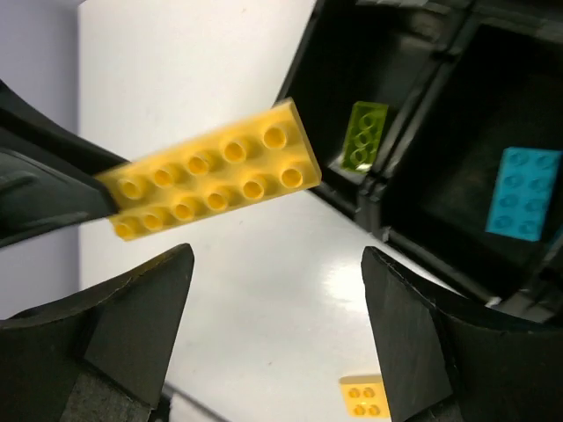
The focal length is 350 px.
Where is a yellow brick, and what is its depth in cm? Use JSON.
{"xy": [251, 162], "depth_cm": 12.4}
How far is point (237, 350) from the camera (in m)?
0.459
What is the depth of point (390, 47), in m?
0.320
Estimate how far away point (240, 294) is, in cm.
45.3
